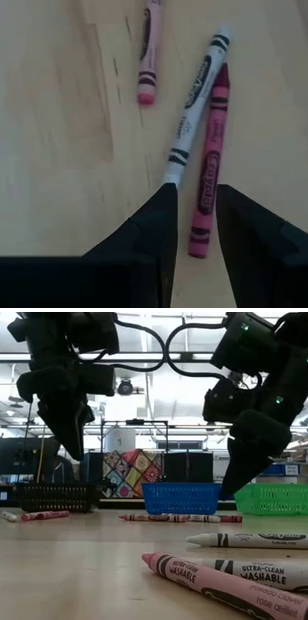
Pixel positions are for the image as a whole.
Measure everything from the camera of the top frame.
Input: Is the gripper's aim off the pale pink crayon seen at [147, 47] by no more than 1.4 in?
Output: No.
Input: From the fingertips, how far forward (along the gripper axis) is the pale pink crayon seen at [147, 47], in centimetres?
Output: 5.5 cm.
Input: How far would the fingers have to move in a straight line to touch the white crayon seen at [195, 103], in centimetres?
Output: 4.9 cm.
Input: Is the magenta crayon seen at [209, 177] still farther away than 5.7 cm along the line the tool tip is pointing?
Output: No.
